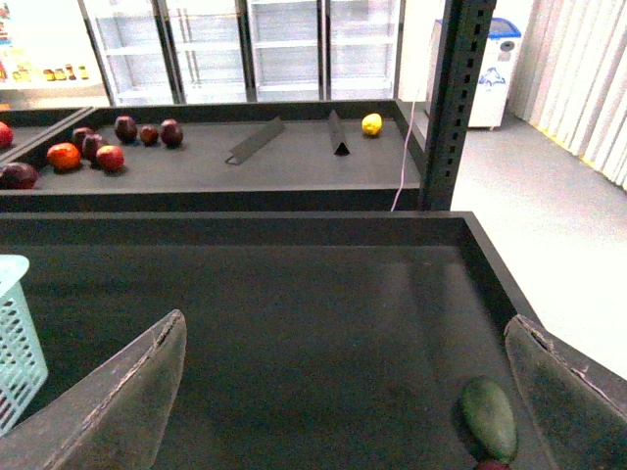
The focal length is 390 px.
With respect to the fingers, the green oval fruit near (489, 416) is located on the right.
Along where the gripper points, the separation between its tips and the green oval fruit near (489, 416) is 20.6 centimetres.
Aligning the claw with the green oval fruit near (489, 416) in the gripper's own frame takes 19.1 centimetres right and 32.5 centimetres down.
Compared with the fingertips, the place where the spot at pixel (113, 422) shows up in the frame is lower.
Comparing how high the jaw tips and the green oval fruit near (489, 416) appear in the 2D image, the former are higher.
